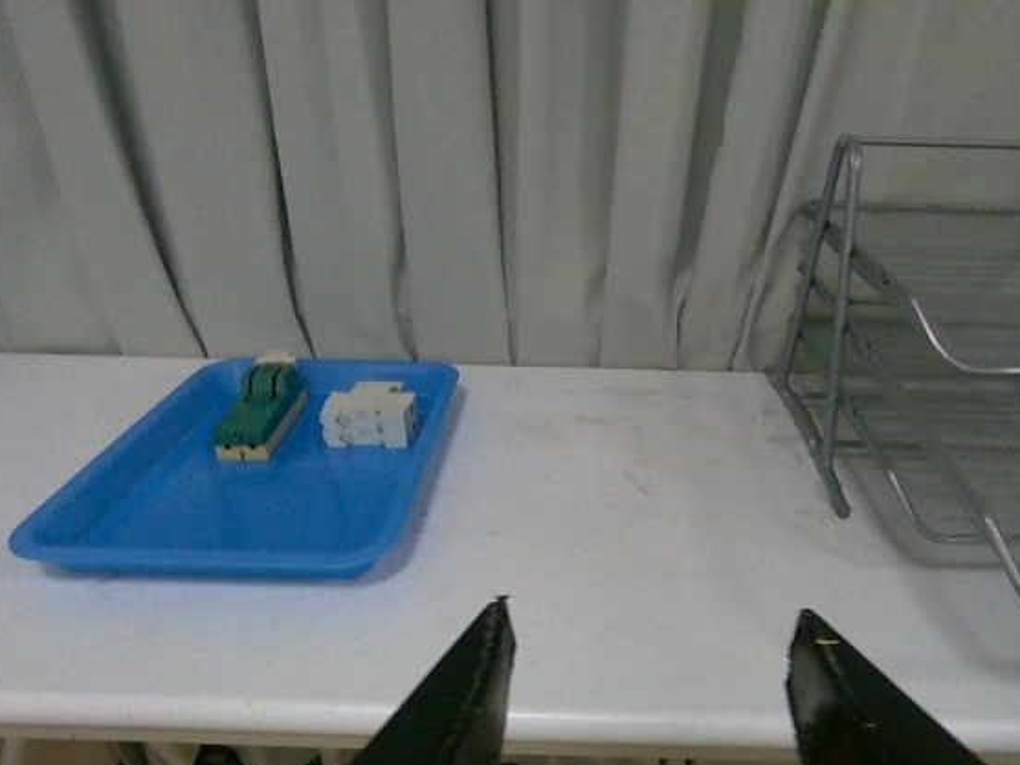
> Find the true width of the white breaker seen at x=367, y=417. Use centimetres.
Approx. 8.2 cm.
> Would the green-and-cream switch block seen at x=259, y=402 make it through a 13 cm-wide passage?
Yes.
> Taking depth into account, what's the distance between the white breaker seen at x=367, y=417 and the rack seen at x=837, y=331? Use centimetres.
Approx. 40.0 cm.
